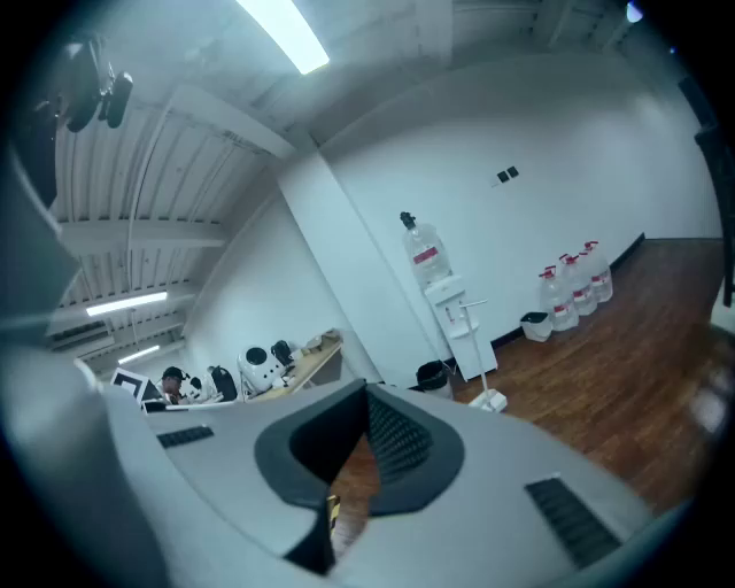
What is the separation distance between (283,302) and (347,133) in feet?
6.865

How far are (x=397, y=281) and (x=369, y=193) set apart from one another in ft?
2.908

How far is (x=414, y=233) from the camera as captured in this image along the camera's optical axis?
1.244 m

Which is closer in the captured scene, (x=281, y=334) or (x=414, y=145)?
(x=414, y=145)

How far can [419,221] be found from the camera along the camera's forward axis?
1.437 m

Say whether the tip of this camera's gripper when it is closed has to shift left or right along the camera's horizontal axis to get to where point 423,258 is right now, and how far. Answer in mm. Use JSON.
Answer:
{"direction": "right", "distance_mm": 436}

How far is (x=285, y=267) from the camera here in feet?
6.445

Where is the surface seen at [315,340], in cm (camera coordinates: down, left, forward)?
(51.9, 51.6, 168.8)

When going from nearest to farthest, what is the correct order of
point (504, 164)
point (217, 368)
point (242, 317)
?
point (504, 164), point (217, 368), point (242, 317)

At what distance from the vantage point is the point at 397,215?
1.485 metres

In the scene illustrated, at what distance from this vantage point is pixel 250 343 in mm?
2425

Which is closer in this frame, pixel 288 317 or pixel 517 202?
pixel 517 202

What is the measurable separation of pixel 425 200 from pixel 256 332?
2.774 meters

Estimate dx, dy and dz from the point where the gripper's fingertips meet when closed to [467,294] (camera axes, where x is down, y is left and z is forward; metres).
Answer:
(-0.016, -0.761, 1.064)

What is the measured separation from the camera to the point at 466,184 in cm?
125.7

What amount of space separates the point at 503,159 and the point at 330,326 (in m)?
2.439

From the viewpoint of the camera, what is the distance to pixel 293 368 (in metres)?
1.565

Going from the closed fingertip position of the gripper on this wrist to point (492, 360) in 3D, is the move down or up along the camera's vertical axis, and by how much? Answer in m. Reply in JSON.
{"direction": "down", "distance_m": 0.509}

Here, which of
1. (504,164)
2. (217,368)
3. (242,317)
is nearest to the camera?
(504,164)

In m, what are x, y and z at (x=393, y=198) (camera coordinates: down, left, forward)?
(-0.841, -0.252, 1.471)

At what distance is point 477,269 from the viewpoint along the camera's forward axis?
1346mm

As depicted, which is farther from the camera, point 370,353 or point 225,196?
point 225,196

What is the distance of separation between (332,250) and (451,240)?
1044 mm

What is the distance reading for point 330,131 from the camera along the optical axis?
4.727 feet

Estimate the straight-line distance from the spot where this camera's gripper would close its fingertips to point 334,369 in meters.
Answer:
2.105

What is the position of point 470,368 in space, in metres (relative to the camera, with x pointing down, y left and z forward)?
(0.635, -0.843, 1.205)

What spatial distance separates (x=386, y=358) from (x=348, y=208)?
1.345m
